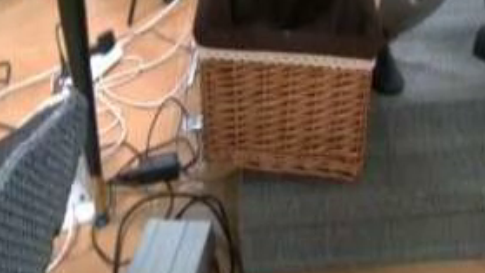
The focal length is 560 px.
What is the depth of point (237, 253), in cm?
108.9
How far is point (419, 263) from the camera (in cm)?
103.4
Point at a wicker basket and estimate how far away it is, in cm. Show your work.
Position in the image: (282, 113)
Edge pixels: (202, 106), (365, 120)
Apparent size = √((365 - 202)² + (120 - 106)²) = 164 px
Real size ≈ 28.8 cm
Depth = focal length × real size / apparent size = 560 × 28.8 / 164 = 98.3 cm
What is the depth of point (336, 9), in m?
1.313
